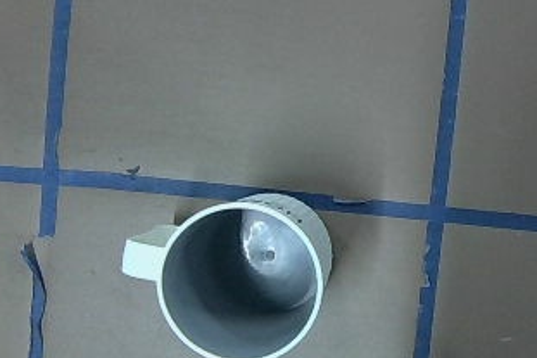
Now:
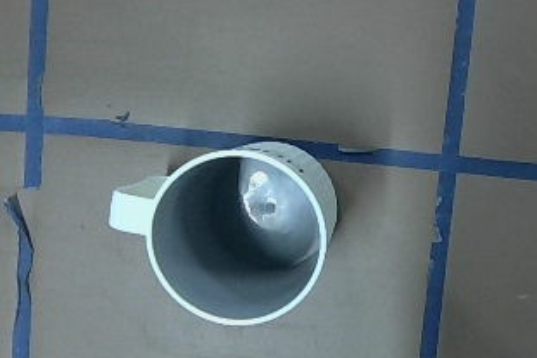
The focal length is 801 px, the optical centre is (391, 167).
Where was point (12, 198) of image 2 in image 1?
[28, 245]
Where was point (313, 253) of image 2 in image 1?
[309, 297]
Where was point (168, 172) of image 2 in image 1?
[175, 221]
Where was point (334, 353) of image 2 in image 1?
out of view
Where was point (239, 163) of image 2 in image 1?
[241, 214]
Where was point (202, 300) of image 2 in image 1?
[206, 341]
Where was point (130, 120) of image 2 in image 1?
[140, 173]
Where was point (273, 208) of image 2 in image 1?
[272, 255]
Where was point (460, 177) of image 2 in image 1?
[447, 226]
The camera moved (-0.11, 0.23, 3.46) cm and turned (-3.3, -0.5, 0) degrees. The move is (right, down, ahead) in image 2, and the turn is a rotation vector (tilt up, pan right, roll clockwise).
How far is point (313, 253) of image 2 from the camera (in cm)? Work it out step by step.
In image 1: (309, 297)
Lens distortion: small
Without the rotation = (309, 297) rotated by (3.3, 0.5, 0) degrees = (317, 250)
Shift in x = 317 - 313 = 4 px, too small to triangulate
Estimated depth ≈ 46.5 cm
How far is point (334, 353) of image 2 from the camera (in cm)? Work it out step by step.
In image 1: out of view, so can't triangulate
Estimated depth ≈ 47.3 cm
